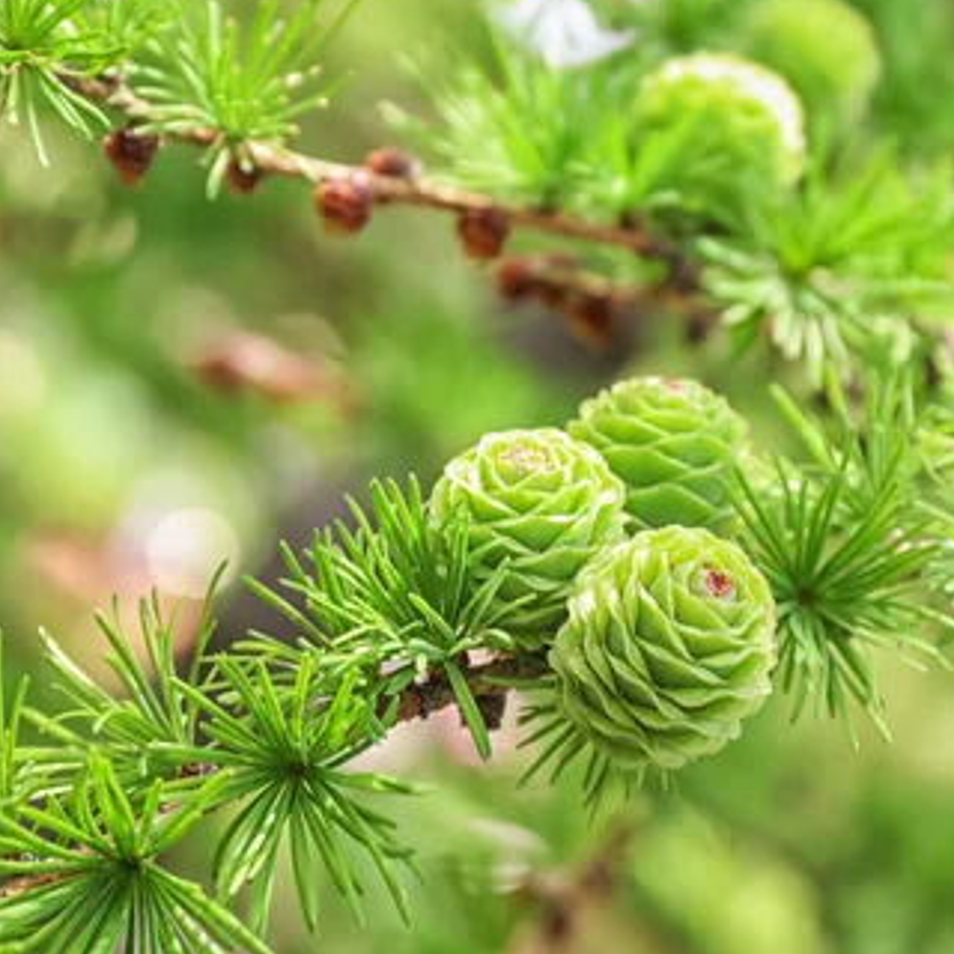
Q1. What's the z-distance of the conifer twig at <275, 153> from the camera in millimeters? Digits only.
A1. 232

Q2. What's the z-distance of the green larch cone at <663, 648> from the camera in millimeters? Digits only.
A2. 195

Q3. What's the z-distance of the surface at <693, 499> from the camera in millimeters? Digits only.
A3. 220

